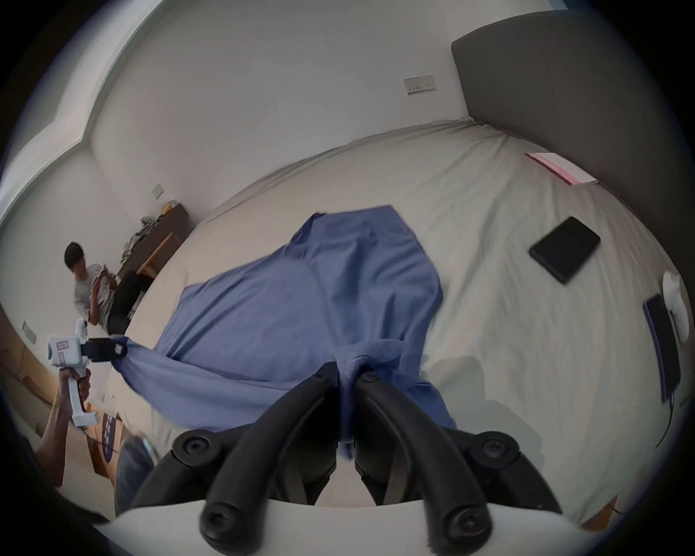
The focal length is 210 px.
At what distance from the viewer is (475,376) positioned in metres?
0.162

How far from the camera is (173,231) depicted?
4.177 ft

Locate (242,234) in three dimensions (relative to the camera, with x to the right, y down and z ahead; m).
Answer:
(-0.370, -0.156, 0.652)

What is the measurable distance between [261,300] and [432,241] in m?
0.309

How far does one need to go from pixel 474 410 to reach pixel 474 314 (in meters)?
0.106

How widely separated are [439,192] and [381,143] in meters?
0.631

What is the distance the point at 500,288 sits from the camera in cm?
20.9

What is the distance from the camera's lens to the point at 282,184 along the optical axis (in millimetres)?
905

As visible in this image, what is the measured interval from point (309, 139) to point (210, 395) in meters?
1.309

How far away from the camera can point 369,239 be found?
34.7cm

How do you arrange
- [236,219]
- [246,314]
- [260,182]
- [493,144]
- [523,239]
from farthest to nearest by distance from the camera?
[260,182] → [236,219] → [493,144] → [246,314] → [523,239]

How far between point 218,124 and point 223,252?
42.01 inches

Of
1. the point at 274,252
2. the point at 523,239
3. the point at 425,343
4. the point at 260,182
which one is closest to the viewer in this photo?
the point at 425,343

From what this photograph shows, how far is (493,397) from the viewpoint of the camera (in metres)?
0.141

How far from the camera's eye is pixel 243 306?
0.360 meters

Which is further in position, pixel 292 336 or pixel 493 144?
pixel 493 144

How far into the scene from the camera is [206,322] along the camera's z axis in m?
0.368

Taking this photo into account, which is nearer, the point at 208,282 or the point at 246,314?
the point at 246,314

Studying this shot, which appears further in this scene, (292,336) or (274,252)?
(274,252)

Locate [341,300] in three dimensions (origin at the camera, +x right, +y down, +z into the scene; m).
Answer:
(-0.009, 0.030, 0.279)

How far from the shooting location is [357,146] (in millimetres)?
912

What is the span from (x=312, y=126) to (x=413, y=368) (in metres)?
1.305

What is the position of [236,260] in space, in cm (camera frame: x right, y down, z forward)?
(-31.1, -5.2, 52.3)
